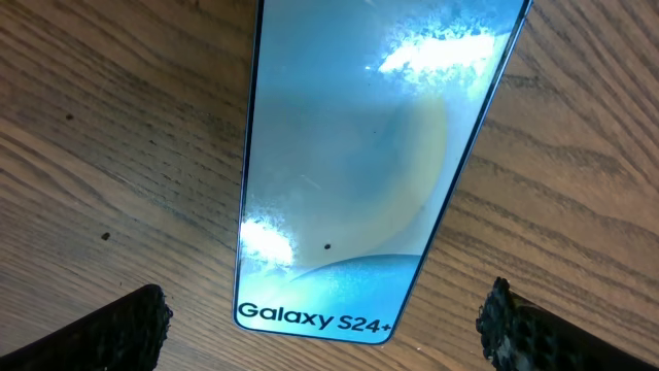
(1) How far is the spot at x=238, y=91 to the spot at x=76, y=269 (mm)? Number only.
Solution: 112
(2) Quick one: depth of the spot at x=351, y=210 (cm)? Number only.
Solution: 12.0
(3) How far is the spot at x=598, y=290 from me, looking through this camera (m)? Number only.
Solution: 0.156
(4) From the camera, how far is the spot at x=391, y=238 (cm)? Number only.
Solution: 12.8
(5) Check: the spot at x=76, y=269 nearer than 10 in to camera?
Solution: yes
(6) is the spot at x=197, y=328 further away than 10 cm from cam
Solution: yes
